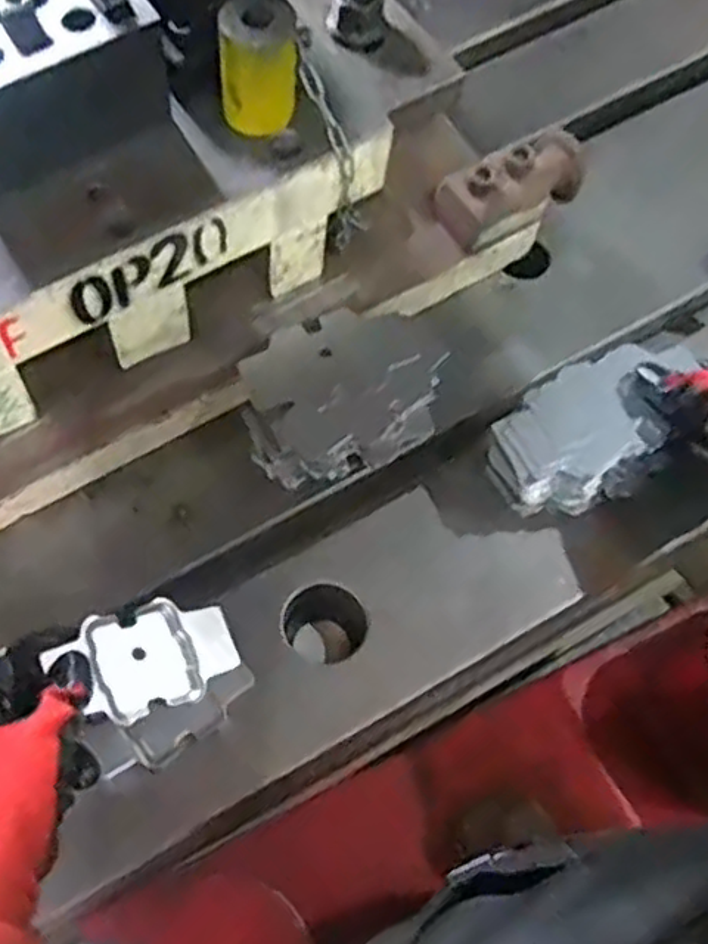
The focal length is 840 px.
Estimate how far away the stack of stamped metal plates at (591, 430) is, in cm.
51.6
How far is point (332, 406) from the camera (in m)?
0.502
